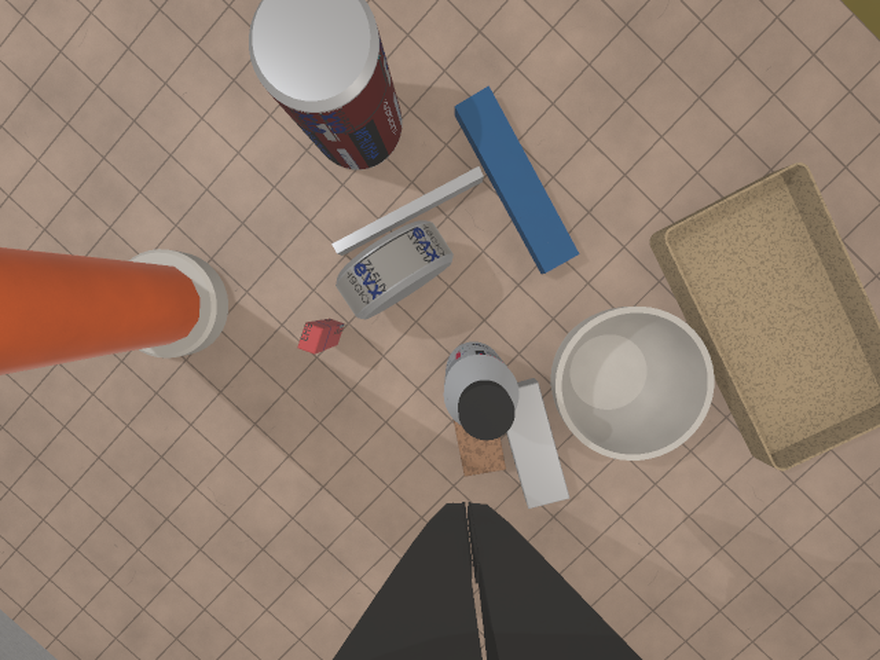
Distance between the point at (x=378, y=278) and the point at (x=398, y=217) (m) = 0.085
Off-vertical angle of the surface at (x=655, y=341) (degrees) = 36
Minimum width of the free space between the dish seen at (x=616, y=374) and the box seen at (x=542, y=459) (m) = 0.010
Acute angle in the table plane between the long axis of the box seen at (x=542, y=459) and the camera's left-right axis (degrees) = 74
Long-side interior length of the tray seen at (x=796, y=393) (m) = 0.211
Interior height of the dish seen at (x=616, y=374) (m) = 0.048
